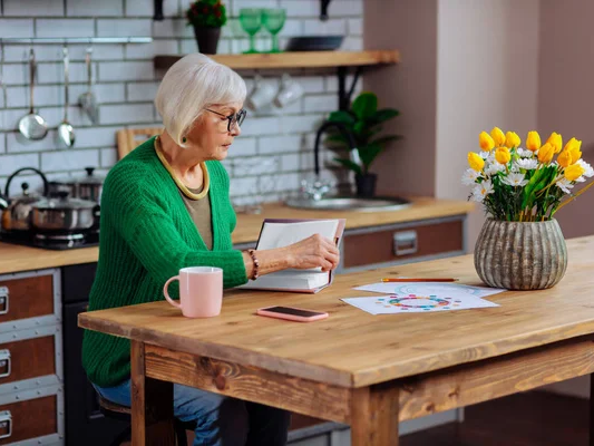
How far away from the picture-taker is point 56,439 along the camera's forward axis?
16.7 ft

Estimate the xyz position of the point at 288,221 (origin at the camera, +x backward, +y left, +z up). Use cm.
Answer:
(-420, 2, 0)

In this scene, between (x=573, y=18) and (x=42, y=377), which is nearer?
(x=42, y=377)

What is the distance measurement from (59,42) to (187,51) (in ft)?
2.41

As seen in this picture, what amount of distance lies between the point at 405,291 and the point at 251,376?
84cm

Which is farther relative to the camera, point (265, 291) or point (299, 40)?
point (299, 40)

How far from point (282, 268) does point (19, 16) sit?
214 centimetres

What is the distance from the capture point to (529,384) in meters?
3.48

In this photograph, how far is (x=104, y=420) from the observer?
5.24 meters

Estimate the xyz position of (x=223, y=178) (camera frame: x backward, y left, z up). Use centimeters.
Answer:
(-465, 22, 13)

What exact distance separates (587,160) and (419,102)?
825 mm

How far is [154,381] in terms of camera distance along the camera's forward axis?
361 cm

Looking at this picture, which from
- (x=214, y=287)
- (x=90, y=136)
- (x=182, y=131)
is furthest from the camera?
(x=90, y=136)

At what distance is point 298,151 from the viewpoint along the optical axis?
708 cm

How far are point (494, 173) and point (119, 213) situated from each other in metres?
0.96

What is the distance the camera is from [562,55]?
23.9 ft

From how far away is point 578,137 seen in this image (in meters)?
7.19

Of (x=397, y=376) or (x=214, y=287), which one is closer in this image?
(x=397, y=376)

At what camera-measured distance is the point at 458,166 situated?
714 cm

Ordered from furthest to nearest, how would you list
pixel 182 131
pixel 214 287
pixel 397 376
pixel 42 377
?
pixel 42 377, pixel 182 131, pixel 214 287, pixel 397 376

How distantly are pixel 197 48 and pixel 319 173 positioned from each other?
1.07 m

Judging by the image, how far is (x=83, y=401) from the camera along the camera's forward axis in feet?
16.9

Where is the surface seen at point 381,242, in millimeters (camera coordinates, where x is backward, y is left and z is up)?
(-6310, -341, -79)
